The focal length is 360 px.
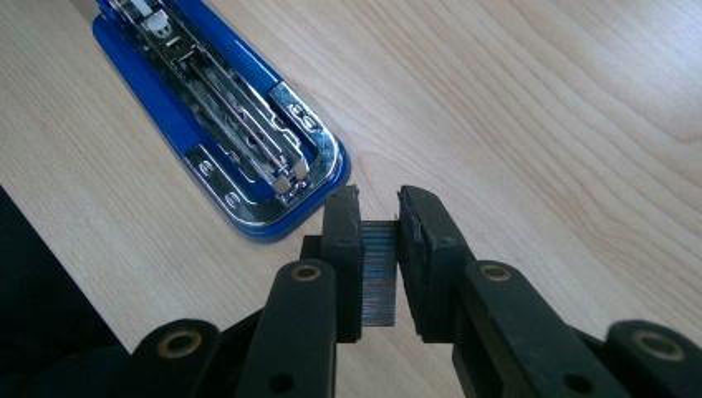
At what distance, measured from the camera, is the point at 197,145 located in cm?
14.8

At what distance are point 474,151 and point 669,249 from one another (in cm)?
9.6

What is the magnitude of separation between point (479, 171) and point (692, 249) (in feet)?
0.330

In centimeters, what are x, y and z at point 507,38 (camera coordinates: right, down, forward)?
(7.9, -8.0, 18.0)

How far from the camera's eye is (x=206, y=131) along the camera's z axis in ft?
0.460

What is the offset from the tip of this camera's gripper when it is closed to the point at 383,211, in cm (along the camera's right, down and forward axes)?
(0.6, -0.1, 4.7)

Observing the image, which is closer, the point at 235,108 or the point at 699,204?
the point at 235,108

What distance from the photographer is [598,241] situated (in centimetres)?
15.9

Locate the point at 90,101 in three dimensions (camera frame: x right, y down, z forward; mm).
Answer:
(-121, -45, 166)

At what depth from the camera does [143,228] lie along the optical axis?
0.506 ft

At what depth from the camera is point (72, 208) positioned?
155 mm

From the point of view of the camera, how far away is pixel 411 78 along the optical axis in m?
0.174

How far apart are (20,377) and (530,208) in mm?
309

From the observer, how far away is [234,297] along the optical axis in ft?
0.490

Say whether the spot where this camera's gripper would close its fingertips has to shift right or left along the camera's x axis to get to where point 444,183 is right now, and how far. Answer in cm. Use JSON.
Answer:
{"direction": "right", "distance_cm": 3.4}

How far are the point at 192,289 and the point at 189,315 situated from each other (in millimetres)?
11

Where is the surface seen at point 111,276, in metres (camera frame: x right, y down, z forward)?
(-0.100, 0.032, 0.150)

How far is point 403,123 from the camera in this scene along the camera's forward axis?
16.9 cm

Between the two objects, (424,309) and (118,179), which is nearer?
(424,309)

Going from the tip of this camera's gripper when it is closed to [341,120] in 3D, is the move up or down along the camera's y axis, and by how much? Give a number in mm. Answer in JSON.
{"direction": "up", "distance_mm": 43}

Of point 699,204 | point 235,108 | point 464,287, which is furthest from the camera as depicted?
point 699,204

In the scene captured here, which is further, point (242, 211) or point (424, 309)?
point (242, 211)

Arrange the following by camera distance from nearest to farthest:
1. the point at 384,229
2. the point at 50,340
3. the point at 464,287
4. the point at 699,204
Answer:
1. the point at 464,287
2. the point at 384,229
3. the point at 699,204
4. the point at 50,340

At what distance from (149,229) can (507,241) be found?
0.156 m

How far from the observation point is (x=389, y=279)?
3.79 inches

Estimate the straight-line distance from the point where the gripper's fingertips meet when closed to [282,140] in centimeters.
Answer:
5.1

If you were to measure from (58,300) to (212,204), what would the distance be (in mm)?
153
